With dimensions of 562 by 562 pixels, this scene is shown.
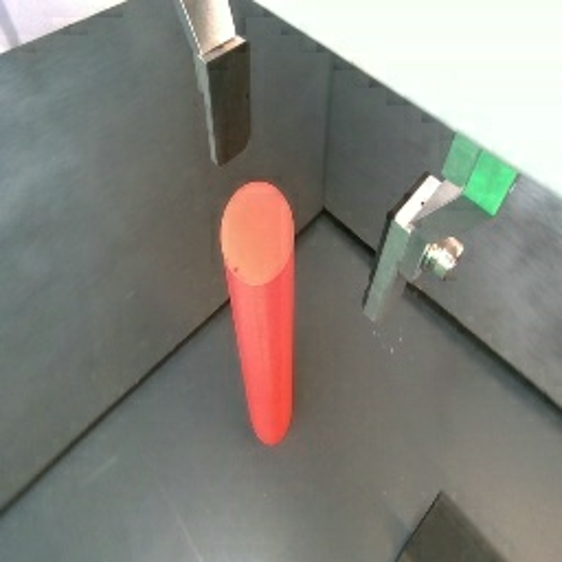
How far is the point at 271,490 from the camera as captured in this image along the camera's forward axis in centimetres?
25.2

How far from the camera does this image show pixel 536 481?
0.810 feet

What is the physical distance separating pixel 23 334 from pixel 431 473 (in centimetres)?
31.1

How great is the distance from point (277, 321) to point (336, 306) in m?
0.165

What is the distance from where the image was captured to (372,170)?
0.353m

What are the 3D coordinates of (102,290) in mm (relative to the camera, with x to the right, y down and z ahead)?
(-138, 4, 275)

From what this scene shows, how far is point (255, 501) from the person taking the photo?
0.248 metres

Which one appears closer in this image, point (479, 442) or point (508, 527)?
point (508, 527)

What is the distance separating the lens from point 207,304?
31.7 centimetres

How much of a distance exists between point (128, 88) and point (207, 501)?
0.253 m

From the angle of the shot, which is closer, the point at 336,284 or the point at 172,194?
the point at 172,194

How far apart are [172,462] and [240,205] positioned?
17.2 cm

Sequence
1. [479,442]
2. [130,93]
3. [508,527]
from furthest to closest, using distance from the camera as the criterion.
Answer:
[130,93], [479,442], [508,527]

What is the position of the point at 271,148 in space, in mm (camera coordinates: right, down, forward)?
(-3, -102, 345)

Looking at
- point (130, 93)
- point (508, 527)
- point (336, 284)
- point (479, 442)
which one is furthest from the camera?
point (336, 284)

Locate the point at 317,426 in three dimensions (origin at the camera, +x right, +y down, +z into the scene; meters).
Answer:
(0.034, 0.086, 0.273)

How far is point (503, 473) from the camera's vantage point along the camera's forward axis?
0.250 m

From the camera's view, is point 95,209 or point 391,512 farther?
point 95,209

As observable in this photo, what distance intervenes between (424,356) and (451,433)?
0.170 ft

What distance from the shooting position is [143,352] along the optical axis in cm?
29.0

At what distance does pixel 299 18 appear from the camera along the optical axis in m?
0.081

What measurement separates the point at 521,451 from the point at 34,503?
366 millimetres

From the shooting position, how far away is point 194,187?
30.9 cm
